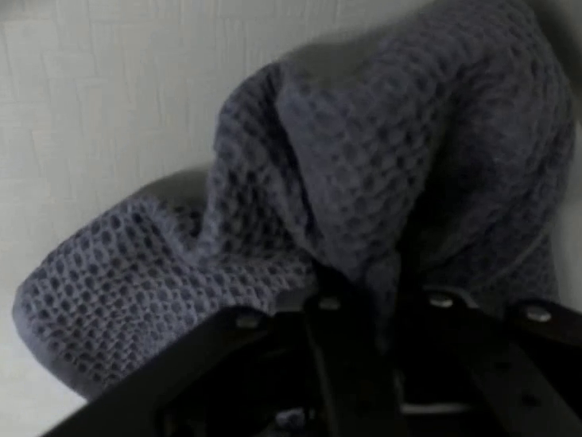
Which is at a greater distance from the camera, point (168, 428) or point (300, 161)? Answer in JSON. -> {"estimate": "point (300, 161)"}
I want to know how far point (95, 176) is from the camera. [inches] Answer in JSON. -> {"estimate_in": 6.8}
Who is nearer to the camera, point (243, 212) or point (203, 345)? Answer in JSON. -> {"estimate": "point (203, 345)"}
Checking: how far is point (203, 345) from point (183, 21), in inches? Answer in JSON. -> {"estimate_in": 3.4}
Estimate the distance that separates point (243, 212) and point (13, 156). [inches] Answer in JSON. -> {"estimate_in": 2.9}
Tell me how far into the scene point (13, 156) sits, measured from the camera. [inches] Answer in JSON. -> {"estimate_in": 6.6}
